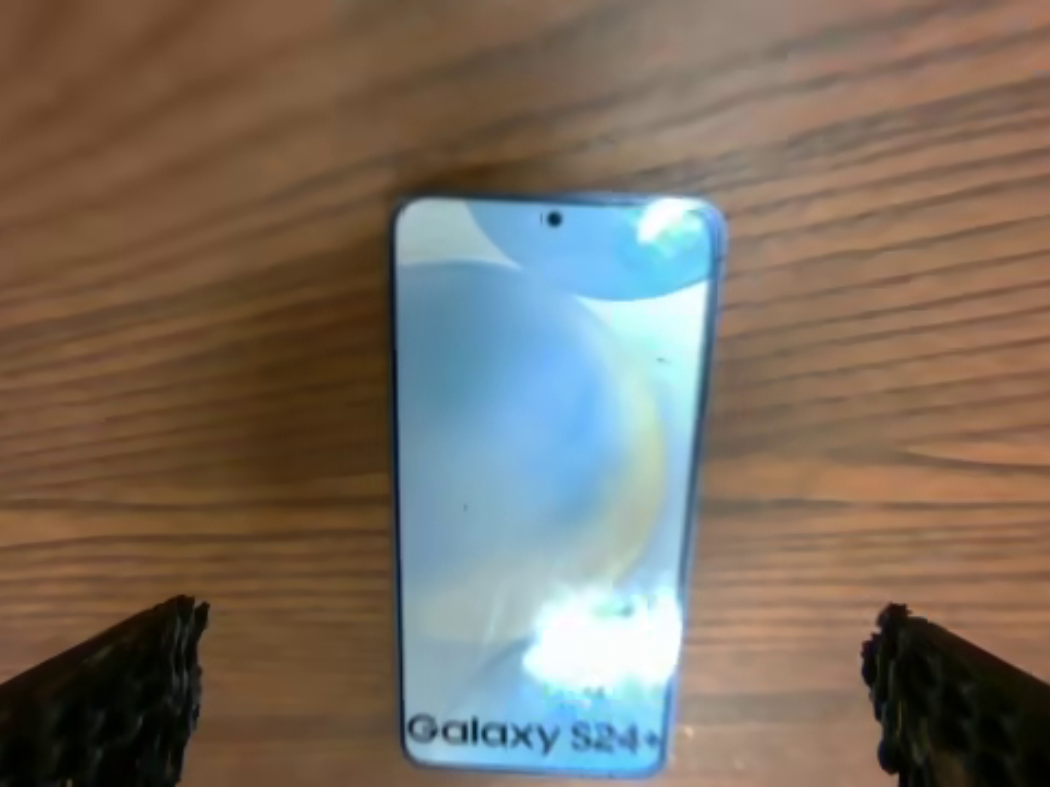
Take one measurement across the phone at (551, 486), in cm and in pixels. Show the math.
Real size ≈ 7.4 cm
Endpoints: (394, 485), (694, 487)
Size in the image = √((694 - 394)² + (487 - 485)²) = 300 px
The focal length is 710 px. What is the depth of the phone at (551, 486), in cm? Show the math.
Depth = focal length · real size / size in the image = 710 · 7.4 / 300 = 17.5 cm
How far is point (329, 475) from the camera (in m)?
0.18
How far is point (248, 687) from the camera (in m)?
0.20
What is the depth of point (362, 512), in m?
0.19
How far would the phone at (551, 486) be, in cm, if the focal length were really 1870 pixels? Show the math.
Depth = focal length · real size / size in the image = 1870 · 7.4 / 300 = 46.1 cm
